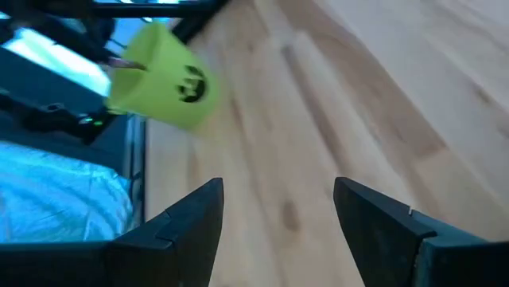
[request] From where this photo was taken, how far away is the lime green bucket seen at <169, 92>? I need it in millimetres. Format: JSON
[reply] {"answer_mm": 354}
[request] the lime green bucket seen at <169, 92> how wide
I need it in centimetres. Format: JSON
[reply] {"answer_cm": 11.4}
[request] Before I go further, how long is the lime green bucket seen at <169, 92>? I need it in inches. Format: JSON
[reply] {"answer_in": 6.4}
